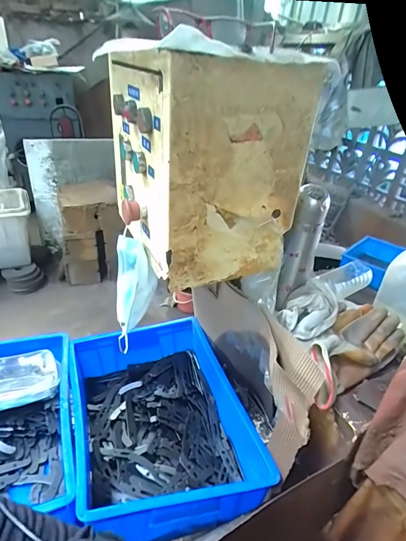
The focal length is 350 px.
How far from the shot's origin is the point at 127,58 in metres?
0.459

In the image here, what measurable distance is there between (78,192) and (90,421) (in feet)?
5.607

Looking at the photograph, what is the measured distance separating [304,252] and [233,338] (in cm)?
22.2

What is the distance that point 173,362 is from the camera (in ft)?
2.796

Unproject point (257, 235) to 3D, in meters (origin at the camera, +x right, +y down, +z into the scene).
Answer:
(0.080, -0.051, 0.506)

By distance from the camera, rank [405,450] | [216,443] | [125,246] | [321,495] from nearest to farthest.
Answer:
[405,450] < [321,495] < [125,246] < [216,443]

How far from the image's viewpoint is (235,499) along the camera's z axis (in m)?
0.530

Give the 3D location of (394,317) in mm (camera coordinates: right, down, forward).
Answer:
(310, 76, 559)

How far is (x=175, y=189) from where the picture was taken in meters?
0.412

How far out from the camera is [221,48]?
0.330m

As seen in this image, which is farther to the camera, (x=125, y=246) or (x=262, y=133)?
(x=125, y=246)

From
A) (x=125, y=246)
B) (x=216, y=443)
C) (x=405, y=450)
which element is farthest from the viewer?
(x=216, y=443)

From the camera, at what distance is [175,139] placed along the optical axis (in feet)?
1.270

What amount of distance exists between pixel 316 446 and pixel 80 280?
193.7cm

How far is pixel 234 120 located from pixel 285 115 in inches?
2.81

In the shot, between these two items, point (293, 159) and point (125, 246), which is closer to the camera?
point (293, 159)

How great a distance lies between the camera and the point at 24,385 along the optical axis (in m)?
0.698

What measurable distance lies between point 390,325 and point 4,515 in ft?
1.810

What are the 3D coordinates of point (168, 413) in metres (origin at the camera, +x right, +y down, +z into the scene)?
(-0.071, 0.296, 0.717)

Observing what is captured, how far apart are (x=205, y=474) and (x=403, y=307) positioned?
0.499 meters

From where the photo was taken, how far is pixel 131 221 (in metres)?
0.513

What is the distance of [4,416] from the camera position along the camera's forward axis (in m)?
0.685

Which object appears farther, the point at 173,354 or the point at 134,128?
the point at 173,354
